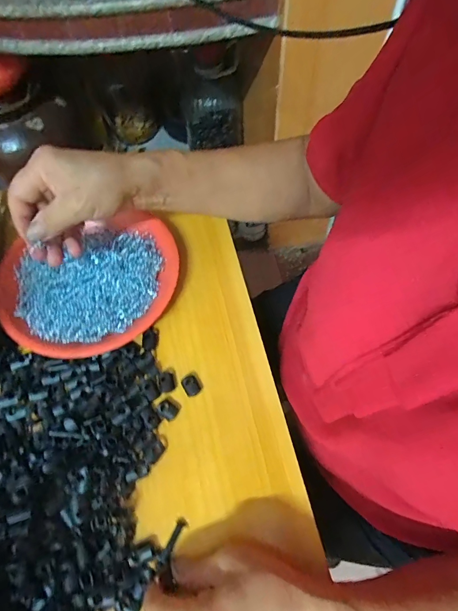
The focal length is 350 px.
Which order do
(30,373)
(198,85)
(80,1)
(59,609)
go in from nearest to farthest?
(59,609) → (30,373) → (80,1) → (198,85)

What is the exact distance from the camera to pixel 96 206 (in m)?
0.291

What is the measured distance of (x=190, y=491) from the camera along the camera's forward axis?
0.299 m

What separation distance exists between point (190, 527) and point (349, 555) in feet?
0.746

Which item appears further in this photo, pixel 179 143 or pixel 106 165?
pixel 179 143

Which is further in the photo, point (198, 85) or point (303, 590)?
point (198, 85)

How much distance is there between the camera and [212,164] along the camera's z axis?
0.345m

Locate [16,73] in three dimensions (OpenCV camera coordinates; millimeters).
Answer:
(-468, -507, 806)

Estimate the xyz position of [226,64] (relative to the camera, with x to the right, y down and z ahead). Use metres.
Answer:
(-0.007, -0.560, 0.864)

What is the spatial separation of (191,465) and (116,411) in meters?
0.085

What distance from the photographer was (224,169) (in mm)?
350

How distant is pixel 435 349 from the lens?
187 millimetres

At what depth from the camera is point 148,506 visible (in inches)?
11.61

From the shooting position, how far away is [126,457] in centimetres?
30.1

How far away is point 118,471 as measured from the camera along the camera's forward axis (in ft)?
0.966

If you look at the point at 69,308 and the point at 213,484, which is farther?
the point at 69,308

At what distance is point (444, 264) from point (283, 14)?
0.561 m

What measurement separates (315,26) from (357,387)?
0.588 meters

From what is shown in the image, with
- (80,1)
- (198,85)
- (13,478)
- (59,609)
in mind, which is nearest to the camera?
(59,609)

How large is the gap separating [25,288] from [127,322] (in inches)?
4.69

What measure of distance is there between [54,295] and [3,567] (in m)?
0.237

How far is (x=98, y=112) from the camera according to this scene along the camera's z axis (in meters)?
1.063

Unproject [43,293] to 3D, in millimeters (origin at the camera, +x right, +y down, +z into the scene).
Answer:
(-195, -12, 370)
